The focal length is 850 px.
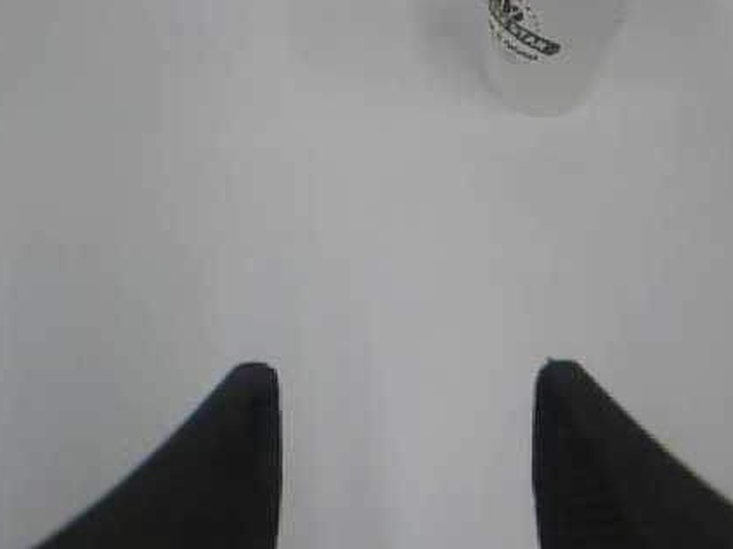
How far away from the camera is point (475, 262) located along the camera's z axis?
399 mm

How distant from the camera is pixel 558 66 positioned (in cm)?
40.7

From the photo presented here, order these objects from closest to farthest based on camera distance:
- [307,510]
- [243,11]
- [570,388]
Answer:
[570,388]
[307,510]
[243,11]

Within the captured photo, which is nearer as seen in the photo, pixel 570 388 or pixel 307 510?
pixel 570 388

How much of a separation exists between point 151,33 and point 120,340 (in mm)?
187

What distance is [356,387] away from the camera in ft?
1.208

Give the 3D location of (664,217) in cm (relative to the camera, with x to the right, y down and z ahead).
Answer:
(14.6, -2.8, 41.2)

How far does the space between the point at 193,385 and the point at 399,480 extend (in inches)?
3.75

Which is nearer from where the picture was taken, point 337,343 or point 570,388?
point 570,388

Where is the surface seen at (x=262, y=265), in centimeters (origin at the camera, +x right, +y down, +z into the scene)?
(-4.8, -0.4, 39.8)

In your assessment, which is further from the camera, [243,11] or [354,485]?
[243,11]

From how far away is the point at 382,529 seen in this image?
1.112 ft

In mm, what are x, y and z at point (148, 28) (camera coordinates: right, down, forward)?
(-122, -138, 473)

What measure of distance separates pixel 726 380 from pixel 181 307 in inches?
9.47

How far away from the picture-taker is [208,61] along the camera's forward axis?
18.13 inches

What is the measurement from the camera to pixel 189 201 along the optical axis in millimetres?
415

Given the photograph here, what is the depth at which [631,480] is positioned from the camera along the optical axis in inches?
3.30

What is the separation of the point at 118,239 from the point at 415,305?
142 millimetres

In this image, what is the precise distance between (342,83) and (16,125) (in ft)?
0.550

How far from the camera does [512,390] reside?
36.7 cm

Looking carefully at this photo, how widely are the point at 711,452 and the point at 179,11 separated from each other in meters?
0.356

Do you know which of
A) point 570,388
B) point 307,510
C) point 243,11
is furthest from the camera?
point 243,11

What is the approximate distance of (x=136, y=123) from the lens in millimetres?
438
